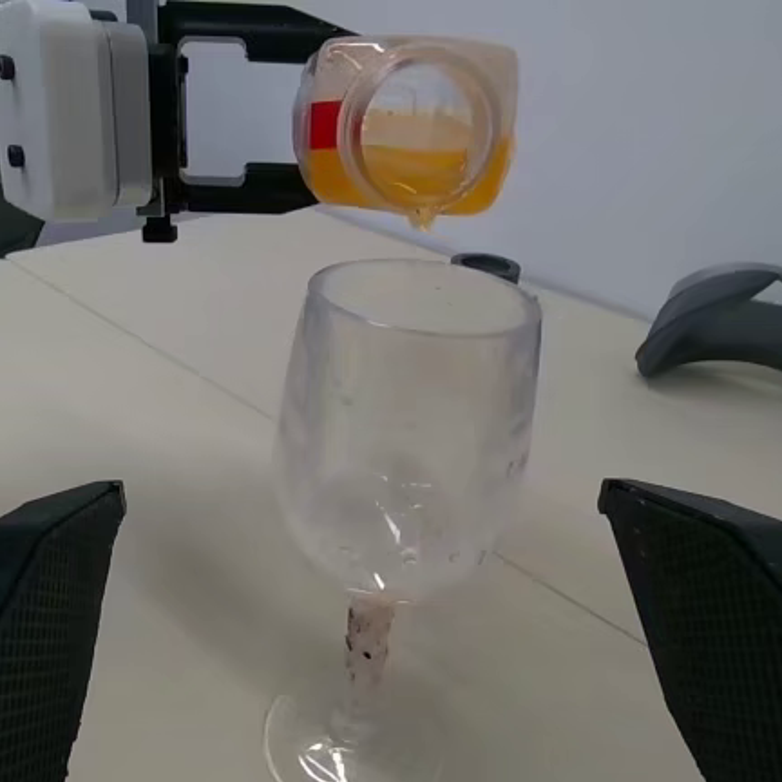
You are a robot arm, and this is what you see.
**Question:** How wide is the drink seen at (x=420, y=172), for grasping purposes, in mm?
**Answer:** Approx. 54 mm

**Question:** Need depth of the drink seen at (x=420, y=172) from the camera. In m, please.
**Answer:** Approx. 0.172 m

